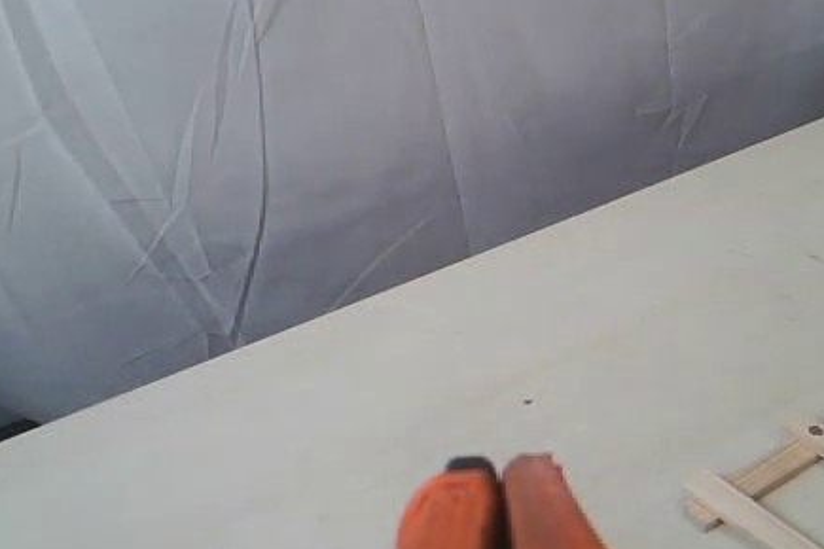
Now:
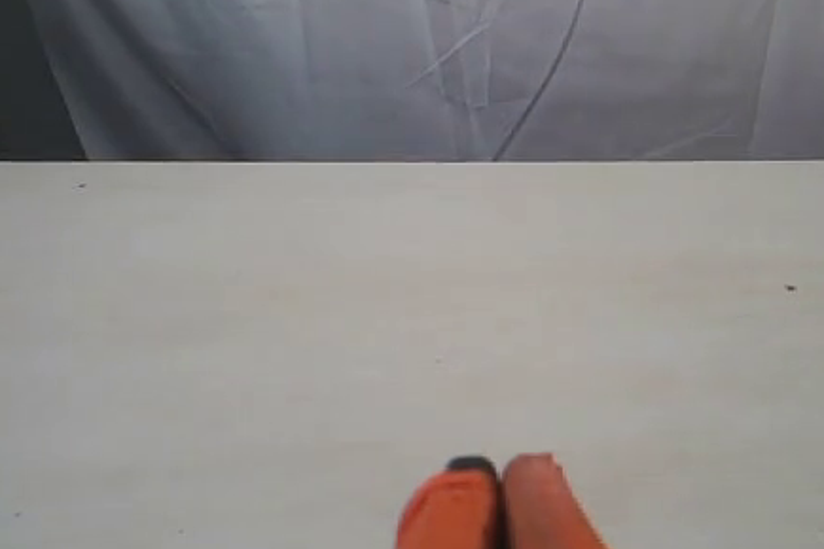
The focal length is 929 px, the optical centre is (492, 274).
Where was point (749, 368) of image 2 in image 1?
hidden
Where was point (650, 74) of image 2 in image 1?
[353, 194]
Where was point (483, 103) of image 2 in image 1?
[207, 272]
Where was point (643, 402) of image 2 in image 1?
out of view
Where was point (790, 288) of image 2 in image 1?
[527, 402]
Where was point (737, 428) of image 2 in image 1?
out of view
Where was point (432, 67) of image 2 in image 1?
[144, 260]
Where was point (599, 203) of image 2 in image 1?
[344, 363]
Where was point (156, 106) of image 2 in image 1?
out of view
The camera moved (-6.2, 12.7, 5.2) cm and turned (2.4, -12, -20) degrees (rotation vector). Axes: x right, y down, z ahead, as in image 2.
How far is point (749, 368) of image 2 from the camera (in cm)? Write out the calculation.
Same point in image 1: hidden, so can't triangulate
Depth by eye: about 47.8 cm
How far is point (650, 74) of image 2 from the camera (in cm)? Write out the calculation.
Same point in image 1: (353, 194)
Lens distortion: small
With the camera's turn undone = (353, 194) rotated by (-2.4, 12, 20) degrees = (574, 224)
Parallax in y = 224 - 74 = 150 px
Pixels from centre = 224 - 274 = -50 px
Depth = (focal length * move down - pixels from centre * move ahead) / parallax = (929 * 12.7 - (-50) * 5.2) / 150 = (11798.3 - (-260)) / 150 = 12058.3 / 150 = 80.4 cm
